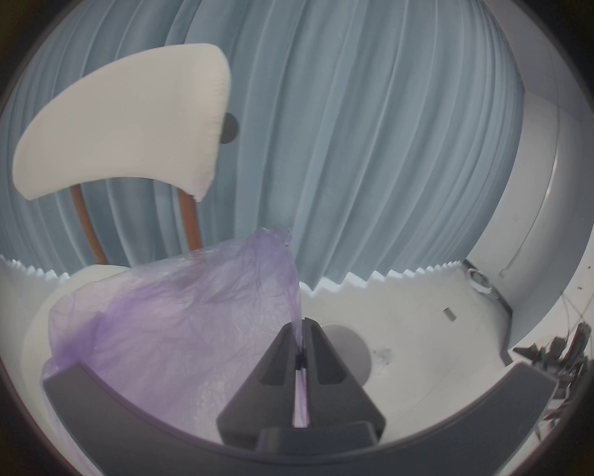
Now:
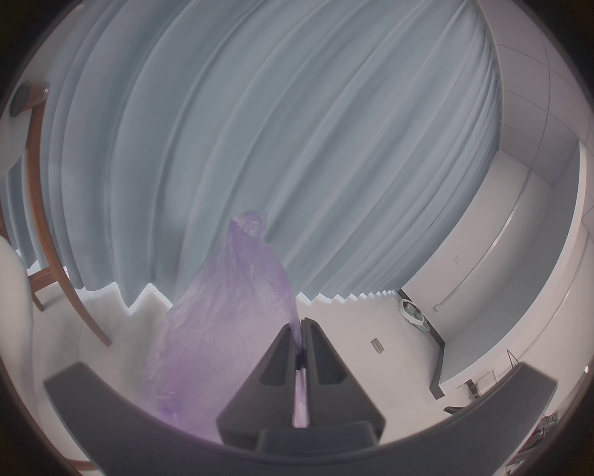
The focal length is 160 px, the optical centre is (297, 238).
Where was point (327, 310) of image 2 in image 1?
[399, 285]
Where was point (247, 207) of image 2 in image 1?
[334, 202]
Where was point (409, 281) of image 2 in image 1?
[473, 248]
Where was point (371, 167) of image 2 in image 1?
[419, 148]
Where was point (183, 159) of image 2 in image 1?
[286, 176]
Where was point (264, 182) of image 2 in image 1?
[345, 181]
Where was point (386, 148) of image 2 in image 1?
[427, 128]
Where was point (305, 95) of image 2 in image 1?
[359, 107]
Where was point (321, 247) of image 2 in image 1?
[391, 225]
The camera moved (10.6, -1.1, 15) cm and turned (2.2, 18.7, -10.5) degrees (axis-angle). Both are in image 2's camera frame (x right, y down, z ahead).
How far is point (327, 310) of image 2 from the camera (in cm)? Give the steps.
In image 1: (399, 285)
Lens distortion: too large to triangulate
Depth by eye ≈ 103.8 cm
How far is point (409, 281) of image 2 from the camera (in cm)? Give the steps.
In image 1: (473, 248)
Lens distortion: too large to triangulate
Depth by eye ≈ 179.5 cm
